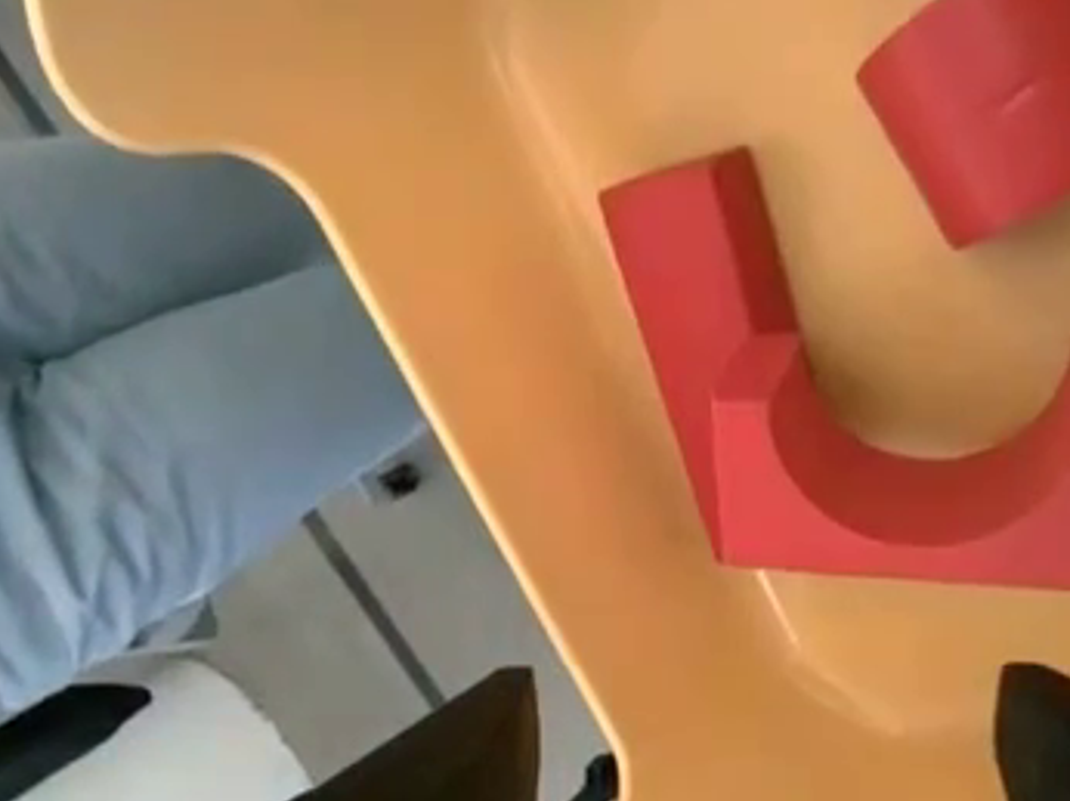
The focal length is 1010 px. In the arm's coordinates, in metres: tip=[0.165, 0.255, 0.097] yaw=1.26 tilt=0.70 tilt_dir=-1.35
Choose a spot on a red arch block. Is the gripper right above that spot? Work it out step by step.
Red arch block: pixel (935, 542)
Spot straight below the gripper: (1054, 366)
Offset right in the picture ~ -0.004 m
Offset up in the picture ~ -0.019 m
Picture right, in the arm's axes = (cos(yaw), sin(yaw)) = (cos(1.26), sin(1.26)) = (0.306, 0.952)
Picture up, in the arm's axes = (-sin(yaw), cos(yaw)) = (-0.952, 0.306)
Move = offset right * picture right + offset up * picture up = -0.004 * (0.306, 0.952) + (-0.019) * (-0.952, 0.306) = (0.017, -0.010) m
New position = tip + move = (0.165, 0.255) + (0.017, -0.010) = (0.182, 0.245) m
Length of the move = sqrt(0.017**2 + (-0.010)**2) = 0.01972 m
Lined up (within 0.02 m)? 0.01972 < 0.02, so yes
